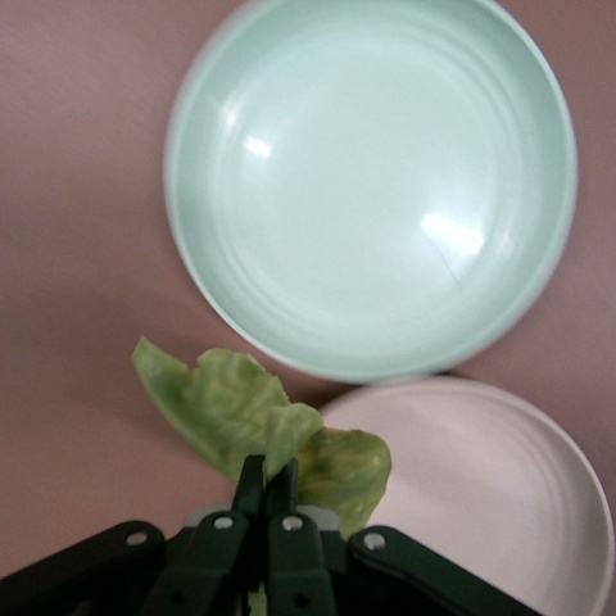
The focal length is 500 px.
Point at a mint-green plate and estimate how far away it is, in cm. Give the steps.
Position in the image: (368, 180)
Edge pixels: (164, 191), (575, 191)
Span in the image = 575 - 164 = 411 px
Real span: about 20.0 cm
Depth = focal length * real span / span in the image = 500 * 20.0 / 411 = 24.3 cm
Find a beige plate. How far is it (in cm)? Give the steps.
Position in the image: (490, 488)
Edge pixels: (334, 403), (614, 549)
Span in the image = sqrt((614 - 334)^2 + (549 - 403)^2) = 316 px
Real span: about 17.0 cm
Depth = focal length * real span / span in the image = 500 * 17.0 / 316 = 26.9 cm
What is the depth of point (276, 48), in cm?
24.8
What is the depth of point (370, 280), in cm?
26.8
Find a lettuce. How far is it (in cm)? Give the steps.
Position in the image: (227, 404)
Edge pixels: (134, 351), (378, 505)
Span in the image = sqrt((378 - 134)^2 + (505 - 351)^2) = 289 px
Real span: about 10.7 cm
Depth = focal length * real span / span in the image = 500 * 10.7 / 289 = 18.5 cm
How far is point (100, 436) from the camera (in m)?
0.295
